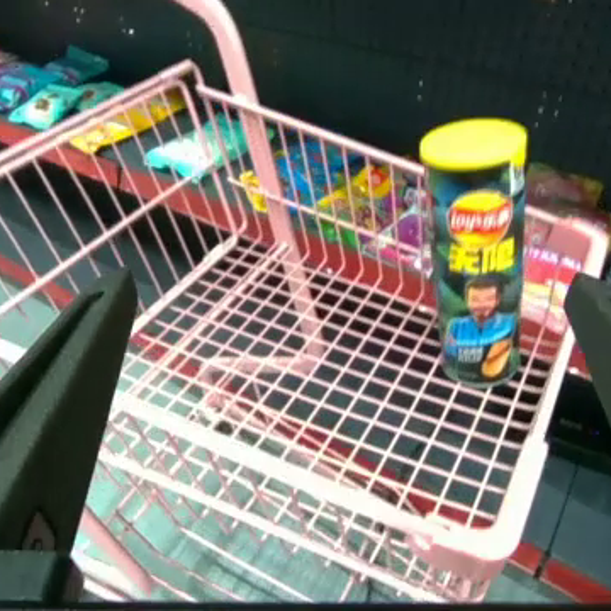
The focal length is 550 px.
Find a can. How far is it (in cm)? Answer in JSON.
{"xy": [476, 255], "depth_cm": 38.0}
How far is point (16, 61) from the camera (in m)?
1.319
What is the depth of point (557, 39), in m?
0.718
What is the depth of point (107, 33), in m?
1.152
